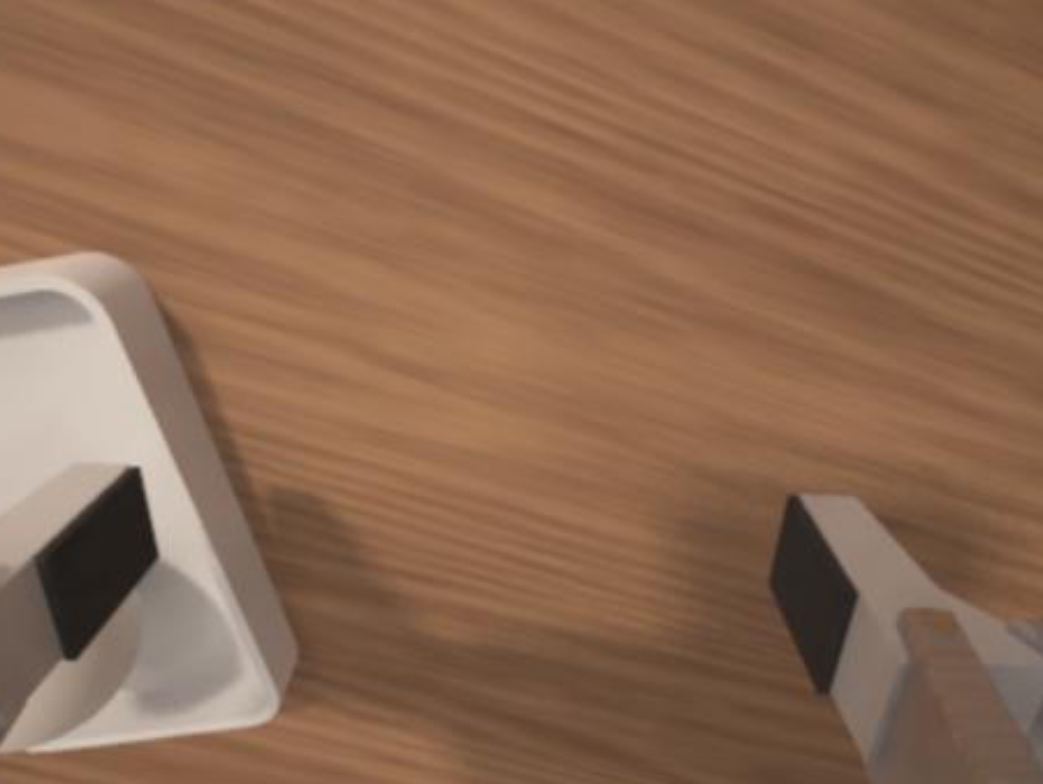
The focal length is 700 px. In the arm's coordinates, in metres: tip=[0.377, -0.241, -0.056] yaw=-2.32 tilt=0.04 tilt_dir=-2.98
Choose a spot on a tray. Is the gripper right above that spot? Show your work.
Tray: pixel (15, 416)
Spot straight below the gripper: (476, 423)
Error right in the picture: about -0.099 m
Error up in the picture: about -0.001 m
Picture right, in the arm's axes = (cos(yaw), sin(yaw)) = (cos(-2.32), sin(-2.32)) = (-0.681, -0.732)
Picture up, in the arm's axes = (-sin(yaw), cos(yaw)) = (0.732, -0.681)
Move = error right * picture right + error up * picture up = -0.099 * (-0.681, -0.732) + (-0.001) * (0.732, -0.681) = (0.067, 0.073) m
Target = tip + move = (0.377, -0.241) + (0.067, 0.073) = (0.444, -0.168) m
Length of the move = sqrt(0.067^2 + 0.073^2) = 0.099 m
Lined up (within 0.02 m)? 0.099 >= 0.02, so no
